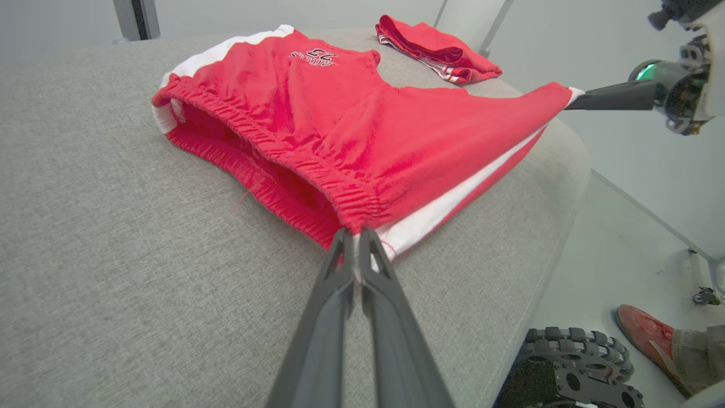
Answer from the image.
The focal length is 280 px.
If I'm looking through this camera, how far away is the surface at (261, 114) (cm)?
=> 19.3 cm
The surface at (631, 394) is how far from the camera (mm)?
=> 398 mm
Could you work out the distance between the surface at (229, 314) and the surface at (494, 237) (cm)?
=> 22.0 cm
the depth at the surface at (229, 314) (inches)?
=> 5.7 in
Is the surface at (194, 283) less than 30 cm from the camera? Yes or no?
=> Yes
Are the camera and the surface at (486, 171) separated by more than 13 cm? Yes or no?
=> Yes
